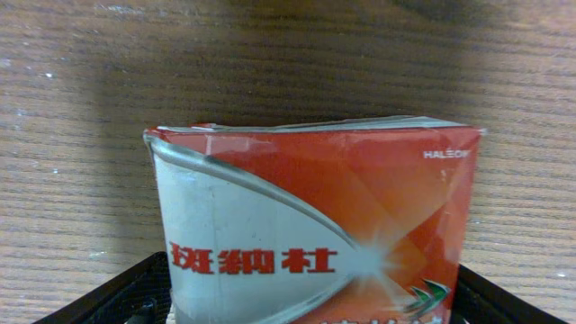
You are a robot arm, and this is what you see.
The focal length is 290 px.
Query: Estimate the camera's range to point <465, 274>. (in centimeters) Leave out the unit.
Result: 7.4
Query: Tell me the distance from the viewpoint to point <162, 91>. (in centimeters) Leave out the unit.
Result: 8.5
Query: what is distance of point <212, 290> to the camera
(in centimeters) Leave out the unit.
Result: 6.3
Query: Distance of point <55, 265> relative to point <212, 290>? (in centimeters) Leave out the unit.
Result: 7.4
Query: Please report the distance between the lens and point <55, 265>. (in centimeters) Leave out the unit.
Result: 9.9
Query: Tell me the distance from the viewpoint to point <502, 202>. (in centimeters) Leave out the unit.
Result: 10.0
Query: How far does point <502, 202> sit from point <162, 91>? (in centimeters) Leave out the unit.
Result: 11.7
